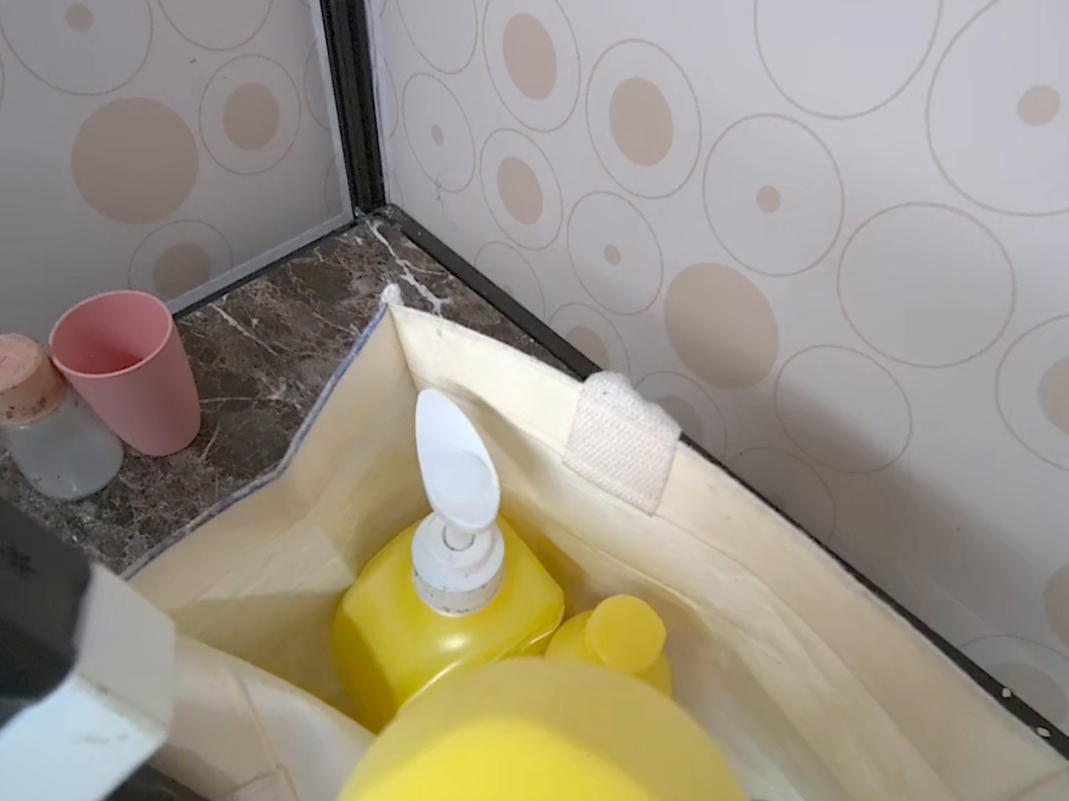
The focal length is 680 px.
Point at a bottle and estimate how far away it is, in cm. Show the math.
Location: (66, 451)
Endpoints: (5, 443), (71, 389)
Apparent size = √((71 - 5)² + (443 - 389)²) = 85 px
Actual size ≈ 5.5 cm
Depth = focal length · actual size / apparent size = 680 · 5.5 / 85 = 44.0 cm
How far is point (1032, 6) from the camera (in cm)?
31.5
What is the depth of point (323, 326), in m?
0.638
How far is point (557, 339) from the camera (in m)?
0.679
